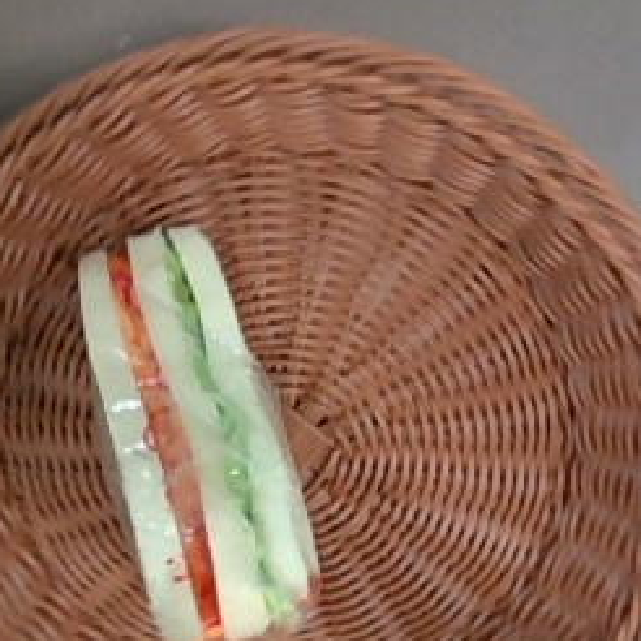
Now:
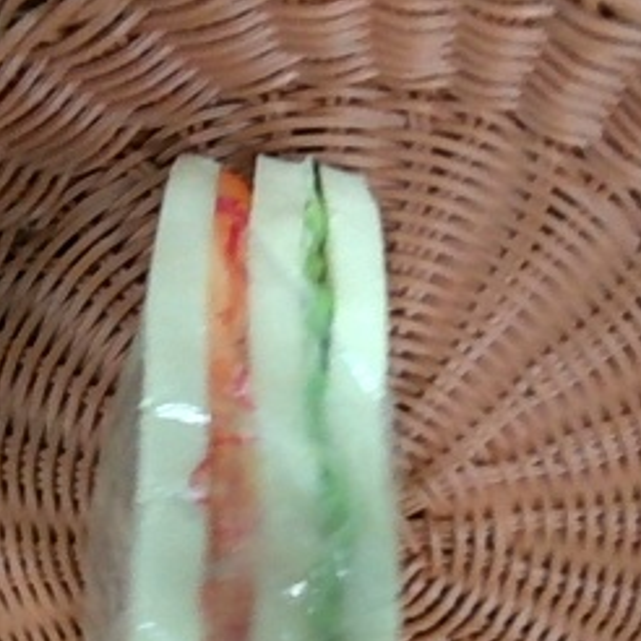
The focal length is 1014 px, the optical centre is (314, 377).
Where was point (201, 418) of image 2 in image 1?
[139, 403]
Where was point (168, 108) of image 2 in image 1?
[65, 229]
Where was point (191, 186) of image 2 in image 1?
[93, 271]
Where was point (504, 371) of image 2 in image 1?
[340, 306]
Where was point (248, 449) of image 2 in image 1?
[172, 411]
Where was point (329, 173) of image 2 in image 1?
[172, 230]
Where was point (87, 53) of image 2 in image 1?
[0, 221]
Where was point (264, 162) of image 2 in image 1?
[133, 241]
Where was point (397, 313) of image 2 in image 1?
[259, 297]
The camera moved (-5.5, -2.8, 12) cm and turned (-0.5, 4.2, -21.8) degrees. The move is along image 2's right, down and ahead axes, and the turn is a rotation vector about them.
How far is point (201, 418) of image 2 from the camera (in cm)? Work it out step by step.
Match in image 1: (139, 403)
Lens distortion: small
With the camera's turn undone = (139, 403) rotated by (0.5, -4.2, 21.8) degrees = (68, 313)
Parallax in x = 68 - 201 = -133 px
Pixels from centre = 68 - 314 = -246 px
Depth = (focal length · move right - pixels from centre · move ahead) / parallax = (1014 · (-5.5) - (-246) · 12) / (-133) = (-5577 - (-2952)) / (-133) = -2625 / (-133) = 19.7 cm
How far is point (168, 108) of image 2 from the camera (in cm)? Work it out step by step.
Match in image 1: (65, 229)
Lens distortion: small
With the camera's turn undone = (65, 229) rotated by (0.5, -4.2, 21.8) degrees = (63, 120)
Parallax in x = 63 - 168 = -105 px
Pixels from centre = 63 - 314 = -251 px
Depth = (focal length · move right - pixels from centre · move ahead) / parallax = (1014 · (-5.5) - (-251) · 12) / (-105) = (-5577 - (-3012)) / (-105) = -2565 / (-105) = 24.4 cm
